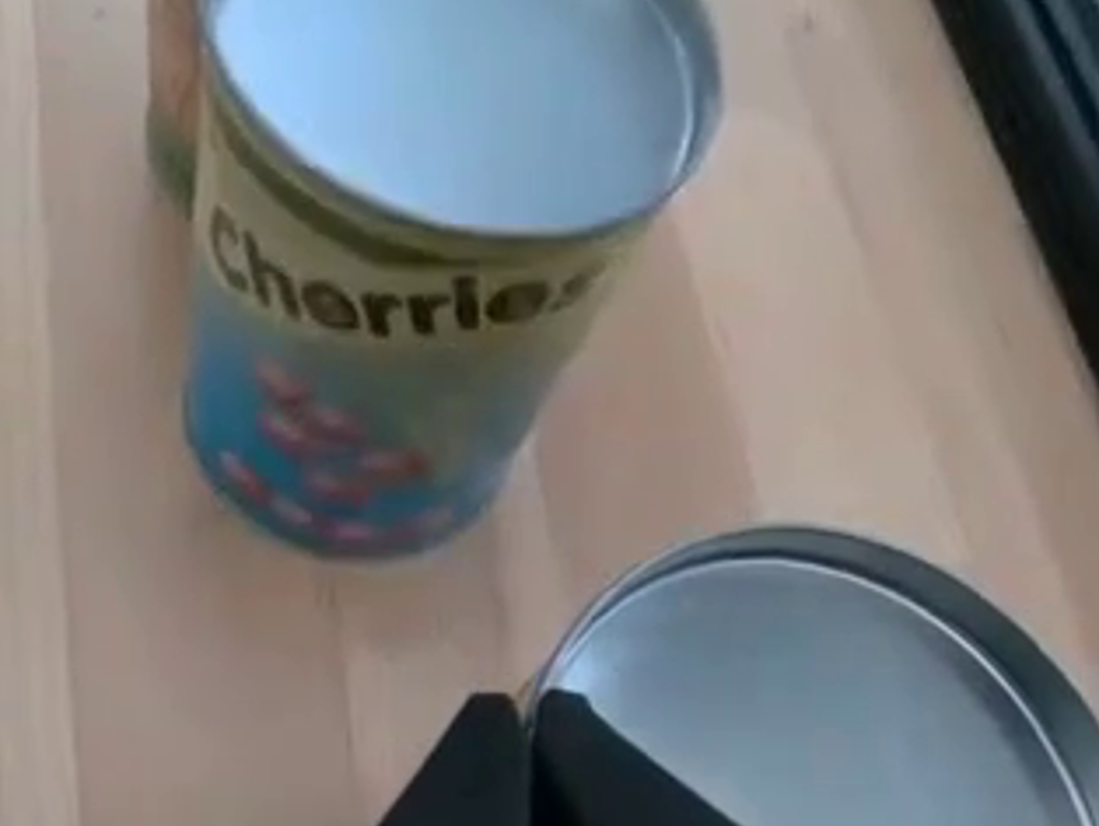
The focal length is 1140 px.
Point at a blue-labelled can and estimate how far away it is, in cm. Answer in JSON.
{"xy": [460, 113], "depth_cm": 14.3}
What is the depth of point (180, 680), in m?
0.202
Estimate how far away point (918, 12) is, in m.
0.318
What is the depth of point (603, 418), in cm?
24.3
